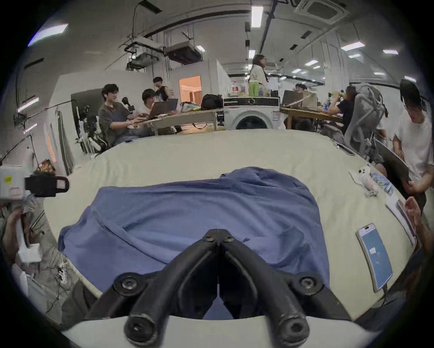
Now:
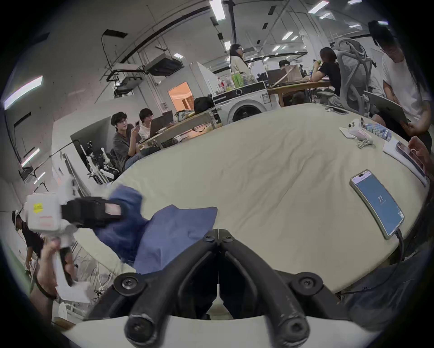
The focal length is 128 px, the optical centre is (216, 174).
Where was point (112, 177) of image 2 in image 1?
[98, 148]
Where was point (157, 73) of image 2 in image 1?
[174, 58]
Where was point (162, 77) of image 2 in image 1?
[178, 64]
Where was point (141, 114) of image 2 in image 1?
[144, 93]
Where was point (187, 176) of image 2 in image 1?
[179, 177]
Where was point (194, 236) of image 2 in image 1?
hidden
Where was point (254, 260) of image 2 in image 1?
on the gripper
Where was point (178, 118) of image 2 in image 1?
[182, 108]
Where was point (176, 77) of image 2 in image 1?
[192, 68]
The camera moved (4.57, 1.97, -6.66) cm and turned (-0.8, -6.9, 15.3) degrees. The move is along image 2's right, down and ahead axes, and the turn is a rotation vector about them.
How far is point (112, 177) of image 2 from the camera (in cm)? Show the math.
Same point in image 1: (98, 148)
Lens distortion: too large to triangulate
Depth by eye ≈ 241.8 cm
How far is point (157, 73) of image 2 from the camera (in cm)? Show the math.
Same point in image 1: (174, 58)
Lens distortion: too large to triangulate
Depth by eye ≈ 404.7 cm
